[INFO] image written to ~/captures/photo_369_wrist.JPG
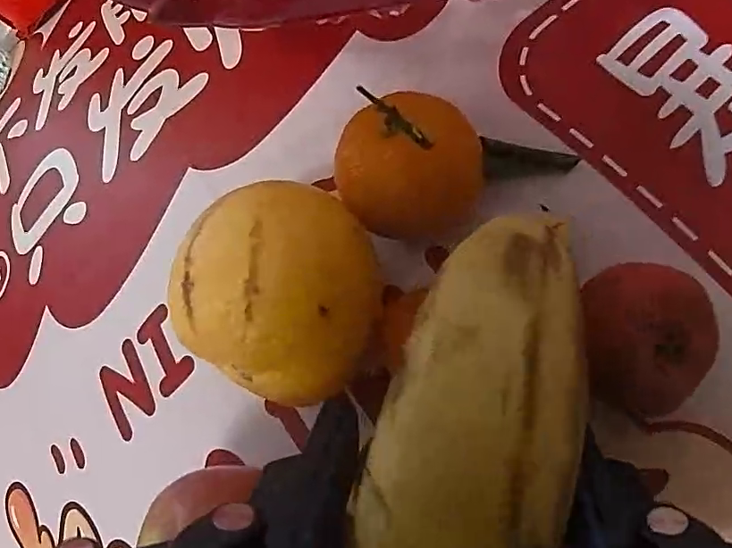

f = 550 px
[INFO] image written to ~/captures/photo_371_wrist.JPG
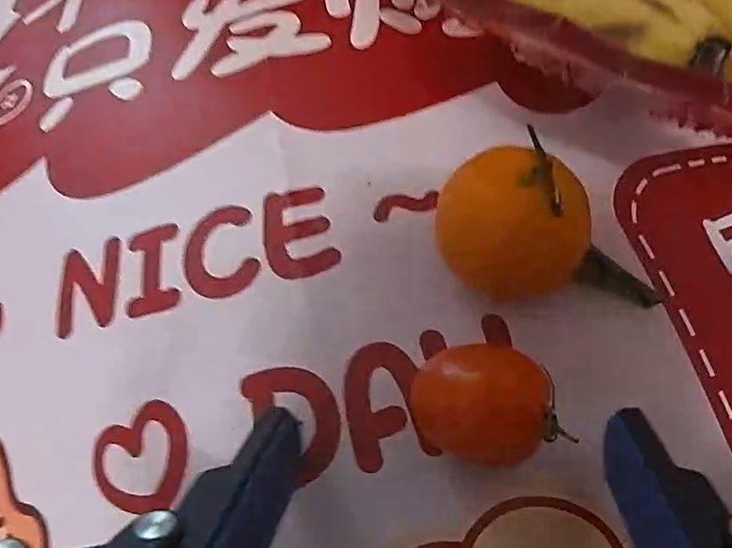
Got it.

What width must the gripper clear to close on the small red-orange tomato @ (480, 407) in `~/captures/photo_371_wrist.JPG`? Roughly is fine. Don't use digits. thirty-one millimetres
